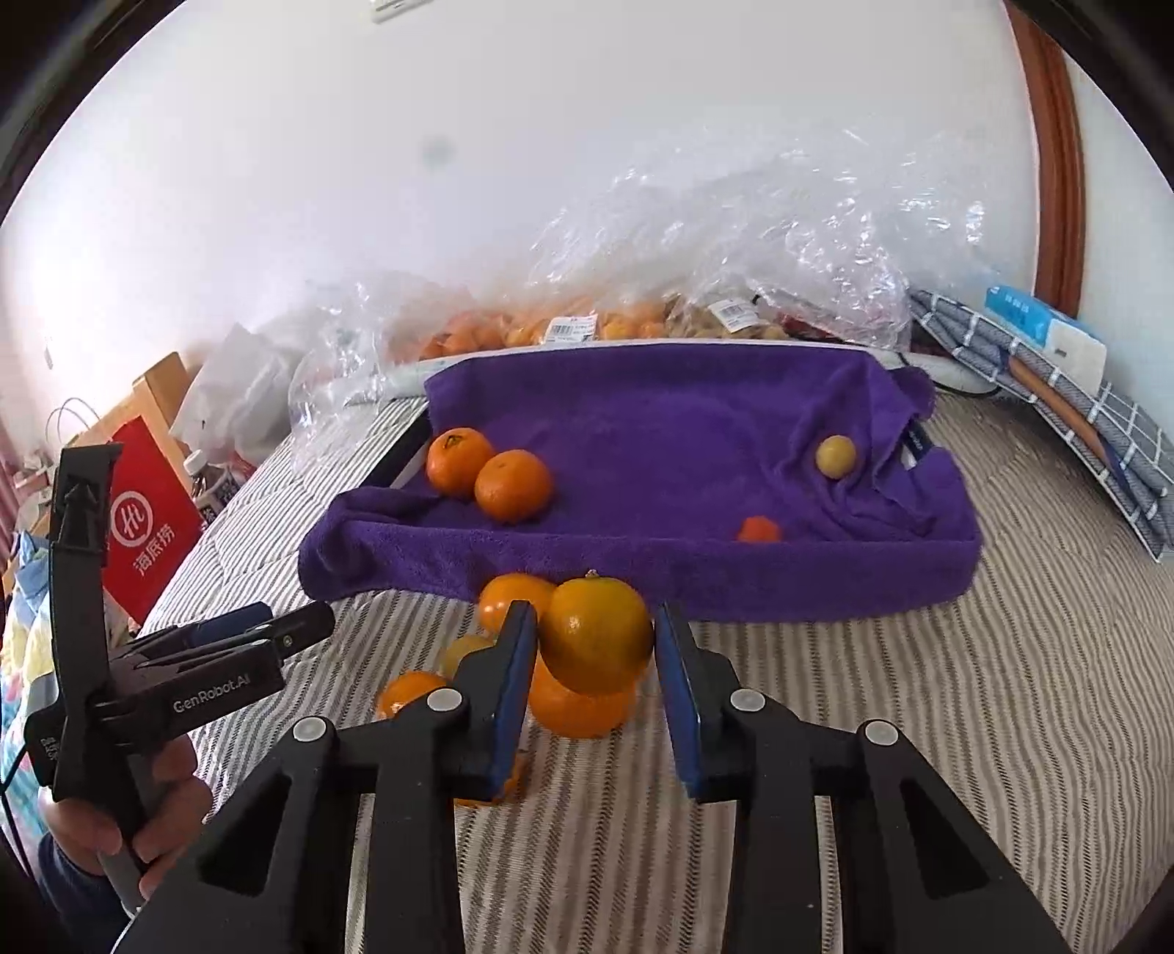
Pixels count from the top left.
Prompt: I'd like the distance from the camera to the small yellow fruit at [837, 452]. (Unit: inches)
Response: 8.8 inches.

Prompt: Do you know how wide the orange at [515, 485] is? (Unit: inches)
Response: 1.6 inches.

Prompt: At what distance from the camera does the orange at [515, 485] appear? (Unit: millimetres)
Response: 235 millimetres.

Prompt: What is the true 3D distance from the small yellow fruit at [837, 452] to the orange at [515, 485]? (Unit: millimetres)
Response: 177 millimetres.

